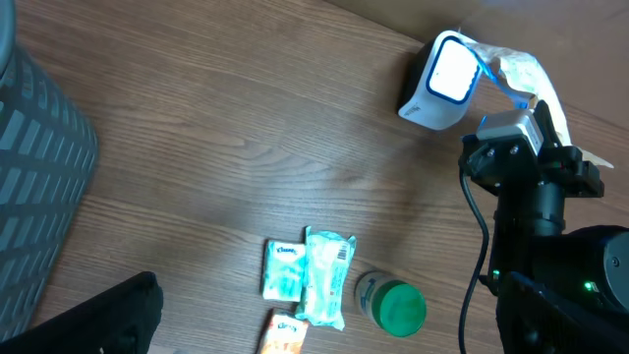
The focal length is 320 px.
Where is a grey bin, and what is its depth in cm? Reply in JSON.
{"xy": [49, 142], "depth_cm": 26.3}
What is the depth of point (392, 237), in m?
0.494
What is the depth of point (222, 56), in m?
0.452
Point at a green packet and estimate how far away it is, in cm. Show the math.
Location: (330, 250)
Edges: (318, 325), (331, 232)
Apparent size = √((331 - 318)² + (325 - 232)²) = 94 px
Real size ≈ 12.4 cm
Distance = focal length × real size / apparent size = 320 × 12.4 / 94 = 42.2 cm
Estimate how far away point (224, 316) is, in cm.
42.0
